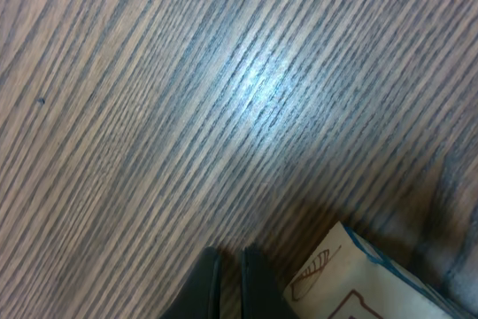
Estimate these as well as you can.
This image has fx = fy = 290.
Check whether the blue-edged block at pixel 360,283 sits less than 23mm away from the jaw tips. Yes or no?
no
